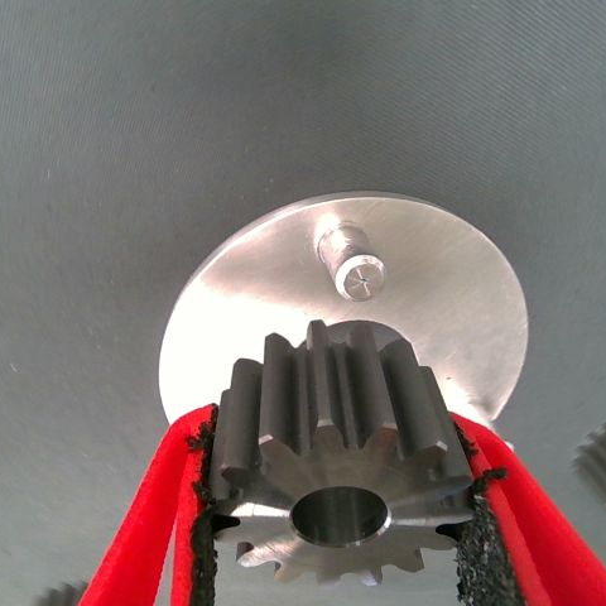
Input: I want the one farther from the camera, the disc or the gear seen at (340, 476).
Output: The disc.
